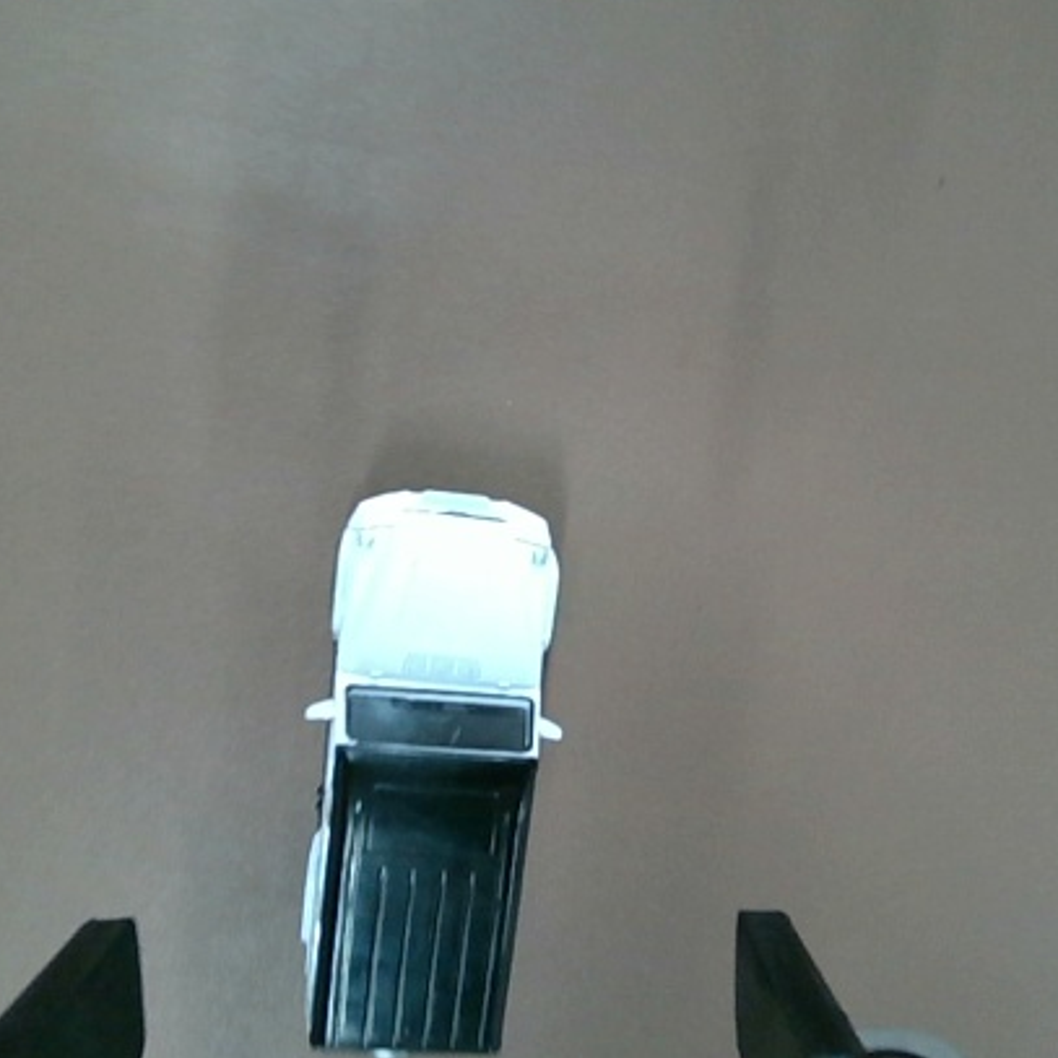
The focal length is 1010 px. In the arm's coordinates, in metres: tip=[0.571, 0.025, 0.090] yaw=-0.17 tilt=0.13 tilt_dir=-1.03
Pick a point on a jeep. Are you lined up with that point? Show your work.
Jeep: at (427, 781)
Spot straight below the gripper: (437, 797)
Gap right in the picture ≈ -0.002 m
Gap up in the picture ≈ 0.004 m
Picture right, in the arm's axes = (cos(yaw), sin(yaw)) = (cos(-0.17), sin(-0.17)) = (0.986, -0.169)
Picture up, in the arm's axes = (-sin(yaw), cos(yaw)) = (0.169, 0.986)
Move = gap right × picture right + gap up × picture up = -0.002 × (0.986, -0.169) + 0.004 × (0.169, 0.986) = (-0.001, 0.004) m
New position = tip + move = (0.571, 0.025) + (-0.001, 0.004) = (0.570, 0.029) m
Length of the move = √((-0.001)² + 0.004²) = 0.004 m
Lined up (within 0.02 m)? 0.004 < 0.02, so yes
